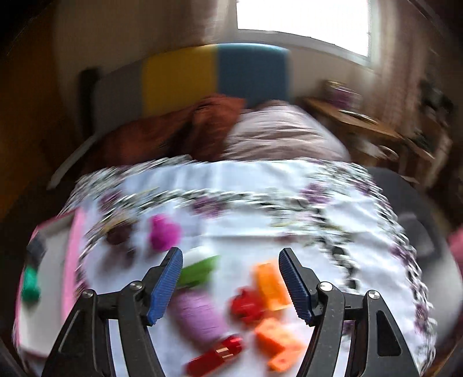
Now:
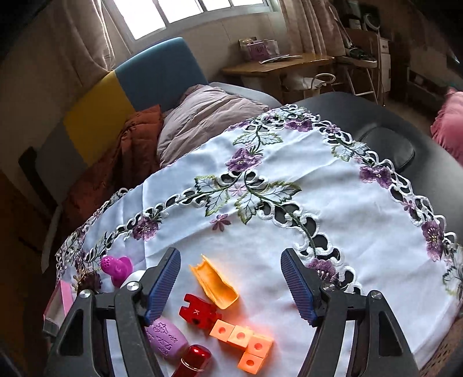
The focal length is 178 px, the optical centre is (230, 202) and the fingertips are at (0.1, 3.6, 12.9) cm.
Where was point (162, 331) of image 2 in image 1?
[205, 313]
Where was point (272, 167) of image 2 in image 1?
[336, 212]
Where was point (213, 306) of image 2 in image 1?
[265, 304]
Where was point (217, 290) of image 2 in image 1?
[271, 291]
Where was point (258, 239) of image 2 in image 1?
[312, 264]
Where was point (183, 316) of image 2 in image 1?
[230, 305]
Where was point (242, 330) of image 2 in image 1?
[287, 331]
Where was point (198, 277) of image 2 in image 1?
[256, 274]
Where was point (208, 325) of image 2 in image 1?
[253, 320]
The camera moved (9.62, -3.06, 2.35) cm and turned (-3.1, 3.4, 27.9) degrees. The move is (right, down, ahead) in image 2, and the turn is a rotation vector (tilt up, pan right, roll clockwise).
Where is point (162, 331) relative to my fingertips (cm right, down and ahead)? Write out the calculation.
Same point in image 1: (205, 313)
Lens distortion: too large to triangulate
Depth ≈ 15.0 cm
Right of the camera ≈ -7.6 cm
Down from the camera ≈ 14.3 cm
Offset = (right, down, depth) − fingertips = (-7.6, 14.3, 15.0) − (0.1, 3.6, 12.9) = (-7.7, 10.7, 2.1) cm
Would the fingertips close on that exact spot? no
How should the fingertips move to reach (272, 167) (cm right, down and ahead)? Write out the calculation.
Same point in image 1: (336, 212)
Lens distortion: too large to triangulate
Depth ≈ 27.7 cm
Right of the camera ≈ 6.8 cm
Down from the camera ≈ -5.7 cm
Offset = (right, down, depth) − fingertips = (6.8, -5.7, 27.7) − (0.1, 3.6, 12.9) = (6.7, -9.3, 14.8) cm
Would the fingertips close on that exact spot? no
